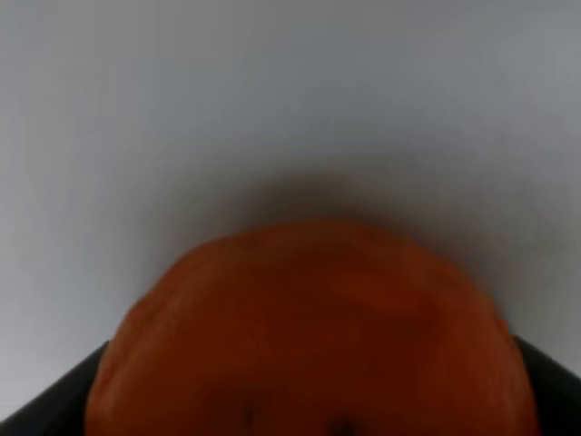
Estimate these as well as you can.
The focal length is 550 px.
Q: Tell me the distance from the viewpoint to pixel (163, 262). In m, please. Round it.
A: About 0.14 meters.
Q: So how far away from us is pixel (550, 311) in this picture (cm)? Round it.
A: About 13 centimeters.
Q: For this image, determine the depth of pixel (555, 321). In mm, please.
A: About 134 millimeters.
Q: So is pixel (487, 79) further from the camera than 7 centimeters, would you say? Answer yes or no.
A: Yes.
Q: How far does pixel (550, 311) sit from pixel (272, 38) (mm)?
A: About 91 millimeters.
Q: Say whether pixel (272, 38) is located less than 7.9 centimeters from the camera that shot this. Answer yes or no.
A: No.
